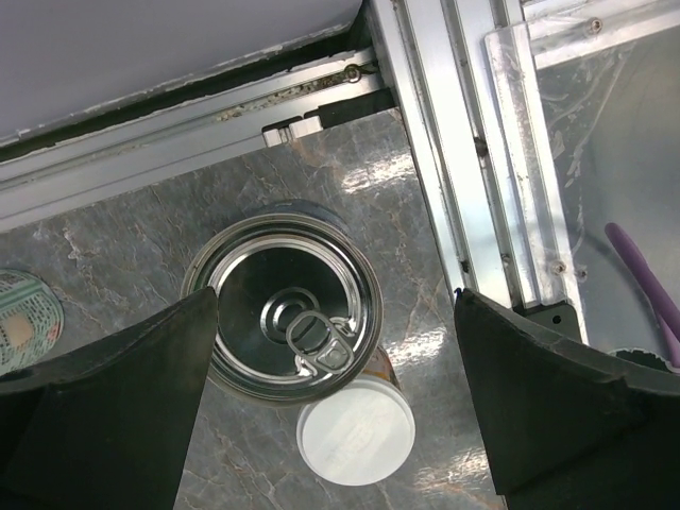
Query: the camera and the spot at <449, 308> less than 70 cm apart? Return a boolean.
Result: True
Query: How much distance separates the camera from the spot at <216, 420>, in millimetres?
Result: Roughly 302 mm.
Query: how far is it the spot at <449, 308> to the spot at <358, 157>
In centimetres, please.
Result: Estimated: 12.3 cm.
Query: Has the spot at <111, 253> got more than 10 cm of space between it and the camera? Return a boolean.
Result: True
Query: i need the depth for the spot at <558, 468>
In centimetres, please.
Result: 8.1 cm from the camera.
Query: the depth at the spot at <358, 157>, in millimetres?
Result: The depth is 271 mm.
